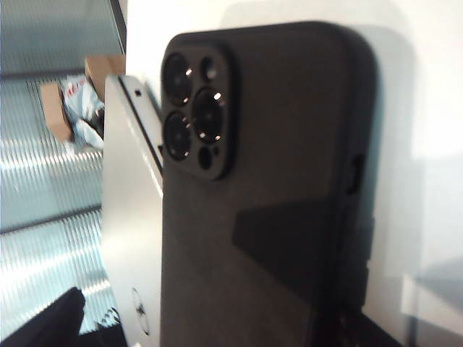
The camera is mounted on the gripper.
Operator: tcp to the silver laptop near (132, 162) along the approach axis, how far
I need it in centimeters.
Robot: ~10.3 centimeters
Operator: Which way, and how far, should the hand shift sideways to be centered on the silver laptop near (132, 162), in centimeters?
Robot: 5.3 centimeters to the left
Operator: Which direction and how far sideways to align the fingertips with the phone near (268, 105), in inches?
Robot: 0.7 inches to the right
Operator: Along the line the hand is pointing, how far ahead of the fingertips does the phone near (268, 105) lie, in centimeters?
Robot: ~1.7 centimeters
